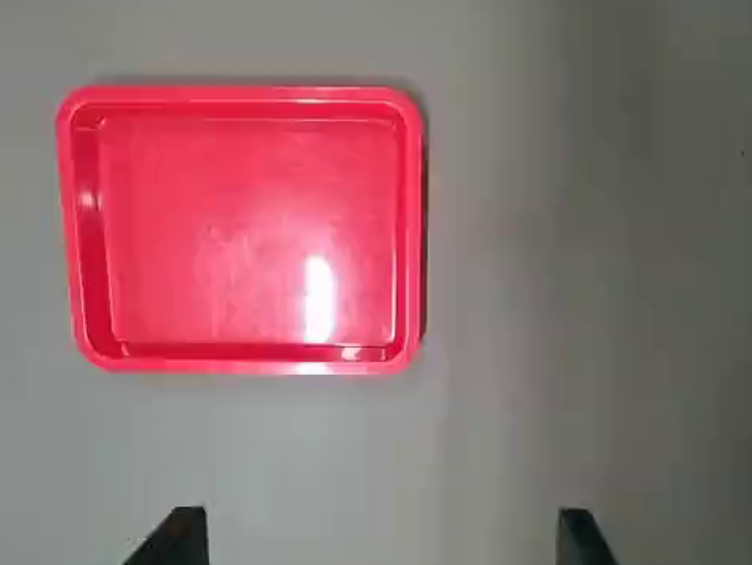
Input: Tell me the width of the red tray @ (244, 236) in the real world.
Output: 0.333 m.
